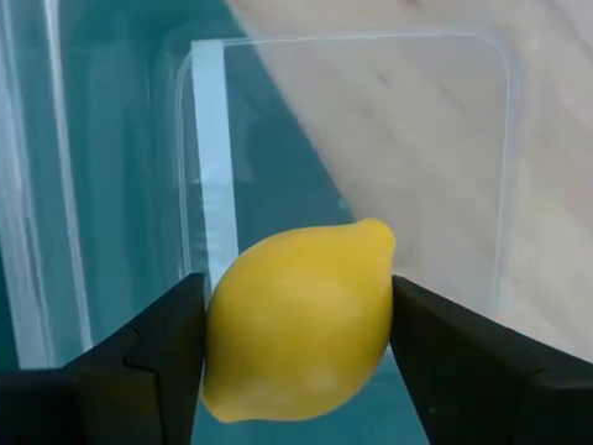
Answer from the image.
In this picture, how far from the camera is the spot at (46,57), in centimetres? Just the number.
14.5

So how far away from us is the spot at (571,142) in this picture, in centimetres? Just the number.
15.4

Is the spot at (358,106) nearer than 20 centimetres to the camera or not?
yes

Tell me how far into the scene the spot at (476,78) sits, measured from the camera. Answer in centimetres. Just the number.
15.0

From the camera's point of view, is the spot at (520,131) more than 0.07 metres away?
yes

